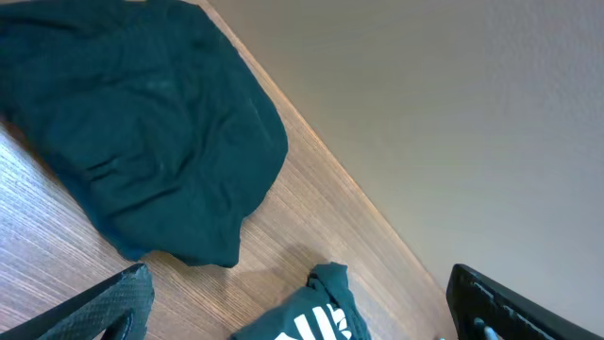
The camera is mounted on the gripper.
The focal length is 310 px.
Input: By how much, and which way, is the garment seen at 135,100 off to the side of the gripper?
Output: Left: 16.7 cm.
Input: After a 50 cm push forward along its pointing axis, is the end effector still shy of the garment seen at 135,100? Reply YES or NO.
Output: NO.
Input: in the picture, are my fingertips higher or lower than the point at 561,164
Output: Lower.
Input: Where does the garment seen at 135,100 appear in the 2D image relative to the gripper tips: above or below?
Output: Above.
